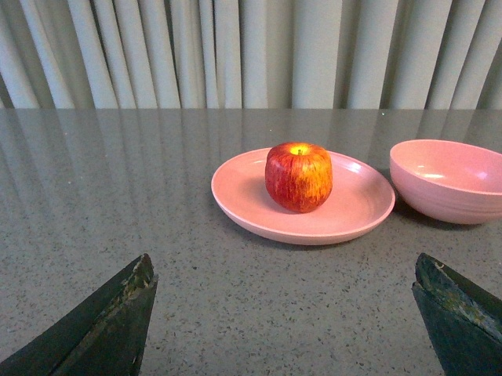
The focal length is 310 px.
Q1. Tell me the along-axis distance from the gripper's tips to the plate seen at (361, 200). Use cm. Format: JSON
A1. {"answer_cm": 22.5}

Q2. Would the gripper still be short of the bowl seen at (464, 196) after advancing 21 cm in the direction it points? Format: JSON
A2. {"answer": false}

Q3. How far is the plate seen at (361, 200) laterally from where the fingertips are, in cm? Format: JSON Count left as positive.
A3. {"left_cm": -11.7}

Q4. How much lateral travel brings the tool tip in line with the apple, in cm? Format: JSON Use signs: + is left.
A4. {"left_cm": -3.7}

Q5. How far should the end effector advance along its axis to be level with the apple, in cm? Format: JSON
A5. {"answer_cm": 19.1}

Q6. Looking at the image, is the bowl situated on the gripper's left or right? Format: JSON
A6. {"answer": "right"}

